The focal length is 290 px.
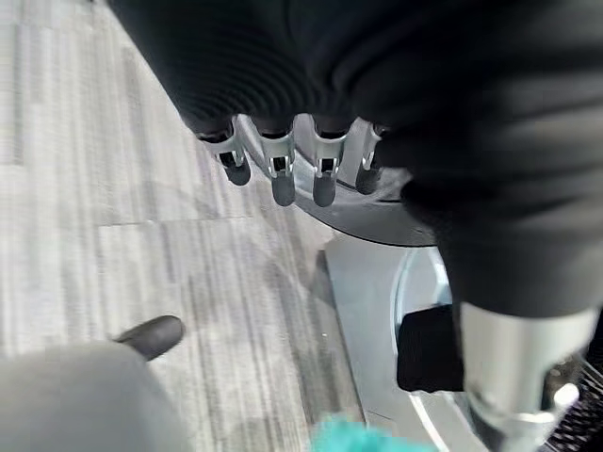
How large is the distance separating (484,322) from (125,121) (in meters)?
0.664

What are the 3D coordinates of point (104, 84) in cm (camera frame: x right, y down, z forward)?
(-38.5, -29.9, 55.4)

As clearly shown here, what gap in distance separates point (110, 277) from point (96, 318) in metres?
0.066

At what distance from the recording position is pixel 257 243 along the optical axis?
1.956ft

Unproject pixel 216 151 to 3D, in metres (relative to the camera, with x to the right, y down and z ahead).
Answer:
(-0.041, -0.041, 0.132)

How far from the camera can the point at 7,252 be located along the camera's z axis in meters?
0.431

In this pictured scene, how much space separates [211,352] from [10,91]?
21.86 inches

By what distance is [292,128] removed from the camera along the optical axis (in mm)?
113

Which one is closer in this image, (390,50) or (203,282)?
(390,50)

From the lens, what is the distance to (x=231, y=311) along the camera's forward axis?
1.779ft

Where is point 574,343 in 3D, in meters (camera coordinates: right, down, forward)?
(0.058, 0.022, 0.063)

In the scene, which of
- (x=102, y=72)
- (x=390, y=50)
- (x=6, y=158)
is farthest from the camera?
(x=102, y=72)

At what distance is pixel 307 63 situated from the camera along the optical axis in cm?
6.0

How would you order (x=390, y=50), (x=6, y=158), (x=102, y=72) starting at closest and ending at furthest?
(x=390, y=50), (x=6, y=158), (x=102, y=72)

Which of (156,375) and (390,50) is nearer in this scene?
(390,50)

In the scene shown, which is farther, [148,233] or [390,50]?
[148,233]

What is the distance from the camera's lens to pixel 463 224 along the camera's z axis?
0.061 metres

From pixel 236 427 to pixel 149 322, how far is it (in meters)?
0.230

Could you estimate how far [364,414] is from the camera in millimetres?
563

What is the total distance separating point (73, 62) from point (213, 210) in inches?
14.56

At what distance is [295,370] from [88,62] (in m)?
0.705

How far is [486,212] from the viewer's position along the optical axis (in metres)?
0.056

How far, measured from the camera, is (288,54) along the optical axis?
5.9 cm
